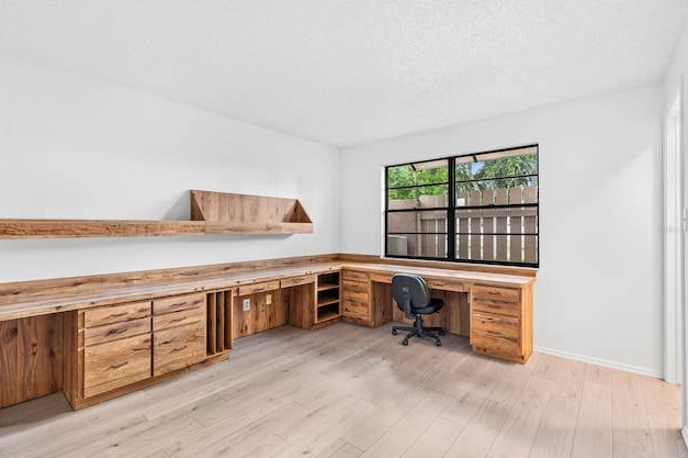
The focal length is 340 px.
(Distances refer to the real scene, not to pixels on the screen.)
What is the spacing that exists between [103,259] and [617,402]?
4.36 metres

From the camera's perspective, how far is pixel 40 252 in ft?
8.81

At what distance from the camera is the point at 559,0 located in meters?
1.95

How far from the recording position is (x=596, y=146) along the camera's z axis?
3321 millimetres

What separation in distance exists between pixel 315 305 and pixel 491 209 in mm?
2495

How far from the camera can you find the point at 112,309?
2.63 m

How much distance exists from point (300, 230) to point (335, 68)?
2.20 metres

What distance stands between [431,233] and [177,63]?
139 inches

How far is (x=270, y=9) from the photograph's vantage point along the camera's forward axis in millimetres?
2044

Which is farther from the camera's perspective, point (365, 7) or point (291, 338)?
point (291, 338)

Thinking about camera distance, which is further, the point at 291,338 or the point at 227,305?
the point at 291,338

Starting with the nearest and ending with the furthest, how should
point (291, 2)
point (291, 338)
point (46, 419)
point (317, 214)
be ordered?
1. point (291, 2)
2. point (46, 419)
3. point (291, 338)
4. point (317, 214)

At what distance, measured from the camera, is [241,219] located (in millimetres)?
4077

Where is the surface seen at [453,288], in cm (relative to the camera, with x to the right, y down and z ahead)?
(122, 66, 375)

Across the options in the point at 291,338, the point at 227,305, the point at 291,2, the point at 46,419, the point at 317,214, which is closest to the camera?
the point at 291,2

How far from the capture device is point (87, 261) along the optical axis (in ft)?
9.58

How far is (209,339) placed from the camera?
3.33m

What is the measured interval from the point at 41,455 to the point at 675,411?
4198 mm

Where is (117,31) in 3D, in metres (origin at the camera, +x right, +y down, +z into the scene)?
(-1.52, -1.33, 2.29)

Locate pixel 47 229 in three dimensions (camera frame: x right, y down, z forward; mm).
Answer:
(-2227, 0, 2560)

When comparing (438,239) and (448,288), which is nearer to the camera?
(448,288)

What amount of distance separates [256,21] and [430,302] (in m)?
3.16

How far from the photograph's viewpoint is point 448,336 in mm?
4143
